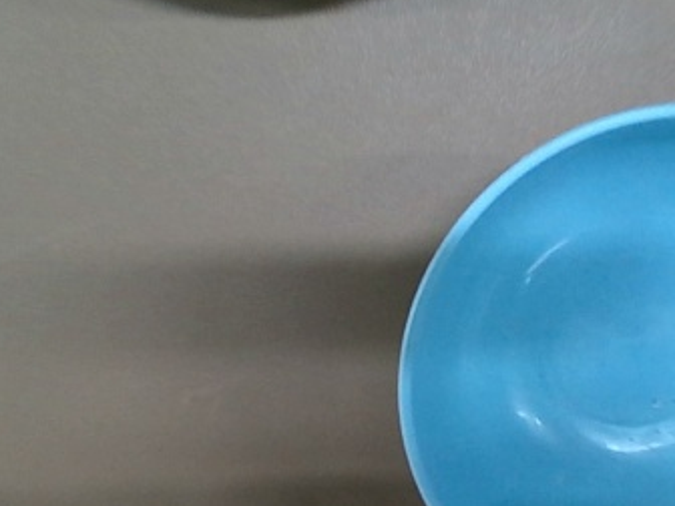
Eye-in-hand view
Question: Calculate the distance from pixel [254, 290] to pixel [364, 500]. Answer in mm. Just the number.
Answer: 76

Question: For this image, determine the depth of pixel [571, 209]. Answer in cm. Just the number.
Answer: 20.3

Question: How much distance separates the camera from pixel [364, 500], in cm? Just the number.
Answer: 24.7

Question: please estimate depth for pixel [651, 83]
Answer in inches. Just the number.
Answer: 8.5

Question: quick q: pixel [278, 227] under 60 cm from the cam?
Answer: Yes.

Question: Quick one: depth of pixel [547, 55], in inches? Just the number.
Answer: 8.7

